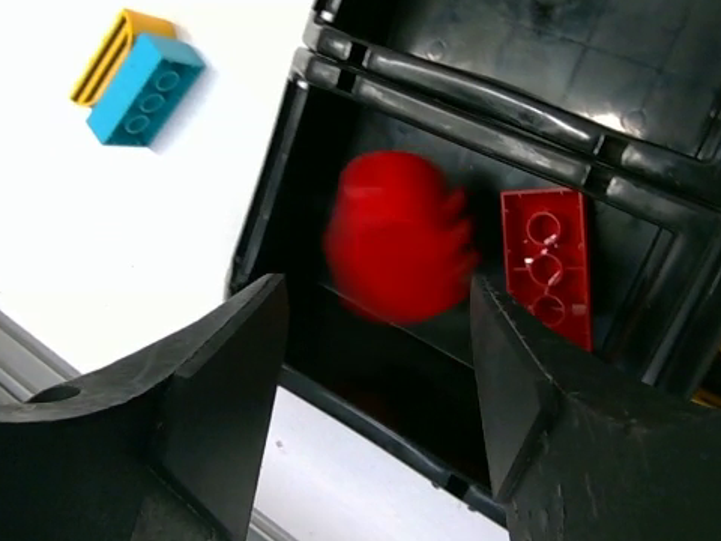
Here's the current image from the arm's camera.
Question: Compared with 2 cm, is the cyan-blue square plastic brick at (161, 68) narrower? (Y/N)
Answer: N.

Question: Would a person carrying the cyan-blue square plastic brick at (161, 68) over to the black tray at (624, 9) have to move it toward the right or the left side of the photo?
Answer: Right.

